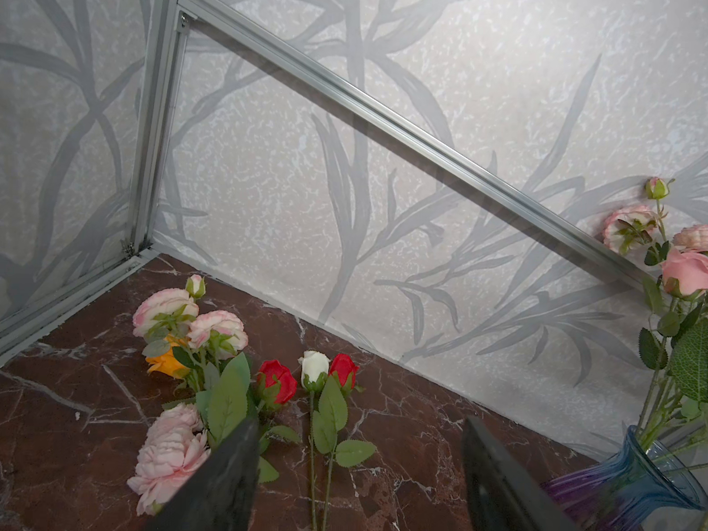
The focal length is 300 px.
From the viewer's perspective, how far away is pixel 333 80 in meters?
0.433

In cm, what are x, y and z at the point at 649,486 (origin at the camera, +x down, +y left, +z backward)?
(27.3, -39.2, -38.9)

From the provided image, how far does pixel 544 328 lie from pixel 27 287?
88.3 cm

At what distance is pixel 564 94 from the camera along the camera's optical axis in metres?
0.440

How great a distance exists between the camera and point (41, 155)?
1.213ft

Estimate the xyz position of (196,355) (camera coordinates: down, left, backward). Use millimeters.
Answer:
(113, 209, -405)

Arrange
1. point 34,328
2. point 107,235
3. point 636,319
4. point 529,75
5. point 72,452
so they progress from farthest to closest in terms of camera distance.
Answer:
point 636,319 > point 107,235 > point 529,75 > point 34,328 > point 72,452

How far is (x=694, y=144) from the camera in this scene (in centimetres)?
44.7

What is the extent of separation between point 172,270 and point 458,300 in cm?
55.2

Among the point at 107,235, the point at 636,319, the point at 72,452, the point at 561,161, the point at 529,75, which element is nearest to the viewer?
the point at 72,452

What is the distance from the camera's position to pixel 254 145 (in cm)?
51.7

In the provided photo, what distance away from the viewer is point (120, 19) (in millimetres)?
385

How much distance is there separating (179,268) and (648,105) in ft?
2.647

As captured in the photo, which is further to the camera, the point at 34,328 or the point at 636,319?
the point at 636,319

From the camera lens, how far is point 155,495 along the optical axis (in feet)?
0.860

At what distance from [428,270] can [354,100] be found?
1.029ft

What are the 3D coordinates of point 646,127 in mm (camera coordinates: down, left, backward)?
(-196, -445, -446)

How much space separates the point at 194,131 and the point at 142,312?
29.9cm

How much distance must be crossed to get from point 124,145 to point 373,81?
402 mm

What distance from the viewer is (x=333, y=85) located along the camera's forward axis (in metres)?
0.437

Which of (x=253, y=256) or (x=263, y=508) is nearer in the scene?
(x=263, y=508)

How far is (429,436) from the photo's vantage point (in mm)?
539

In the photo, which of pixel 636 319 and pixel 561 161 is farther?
pixel 636 319
